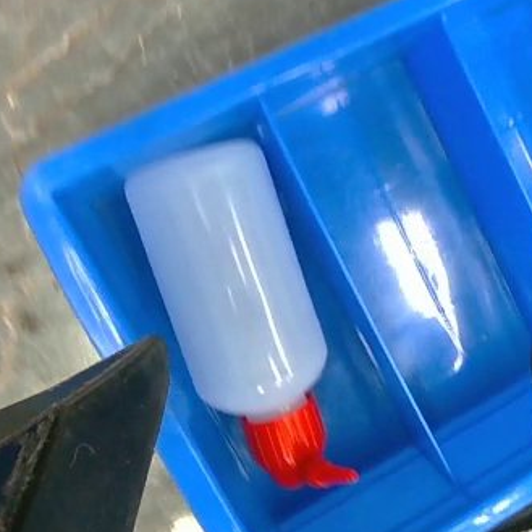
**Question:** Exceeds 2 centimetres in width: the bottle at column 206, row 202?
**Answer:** yes

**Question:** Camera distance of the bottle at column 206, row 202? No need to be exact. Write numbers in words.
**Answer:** twenty-four centimetres

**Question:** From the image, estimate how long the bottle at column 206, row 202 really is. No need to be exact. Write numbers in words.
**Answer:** fifteen centimetres

